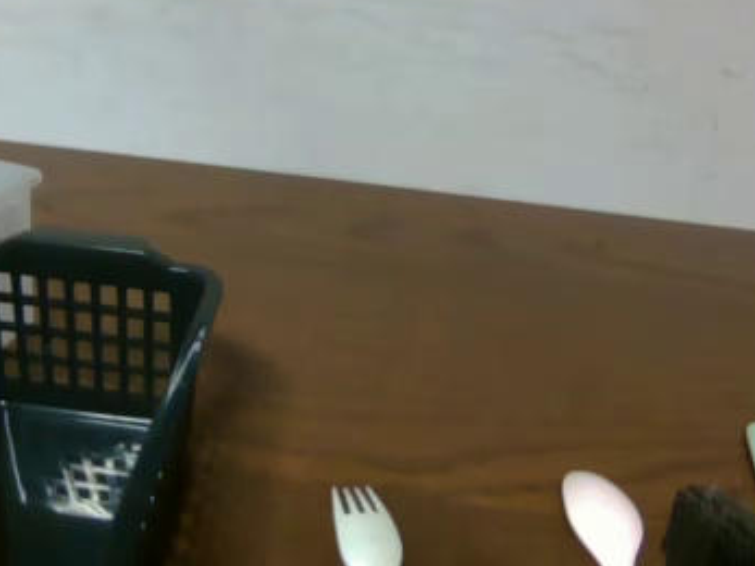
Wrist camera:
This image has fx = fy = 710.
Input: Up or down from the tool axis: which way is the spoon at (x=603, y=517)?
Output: It's down in the gripper's frame.
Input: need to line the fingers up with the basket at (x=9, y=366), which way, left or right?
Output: I'd say left.
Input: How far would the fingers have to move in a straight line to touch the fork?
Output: Something like 20.8 cm.
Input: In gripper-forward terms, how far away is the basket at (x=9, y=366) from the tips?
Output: 21.1 cm or so.
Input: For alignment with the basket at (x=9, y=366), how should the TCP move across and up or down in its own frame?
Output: Go 15.1 cm left and 10.5 cm down.
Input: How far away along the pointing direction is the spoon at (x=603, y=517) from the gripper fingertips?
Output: About 16.5 cm along the axis.
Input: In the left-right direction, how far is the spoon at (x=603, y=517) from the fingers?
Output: Around 11.9 cm right.
